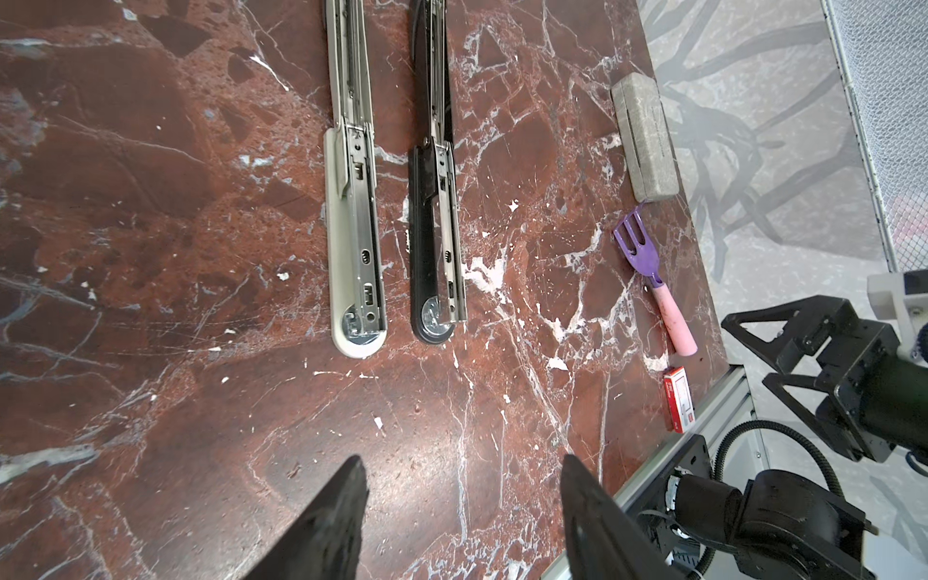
**Question:** Which side of the black stapler at x=436, y=201 are the jaws on in the picture, left or right?
**Answer:** Right.

**Question:** left or right: the grey stapler at x=352, y=201 position relative to gripper in the image?
**Answer:** Left.

**Question:** Does 13 cm of forward motion overshoot the black stapler at x=436, y=201, in terms of where the gripper's fingertips end up? Yes or no?
**Answer:** No.

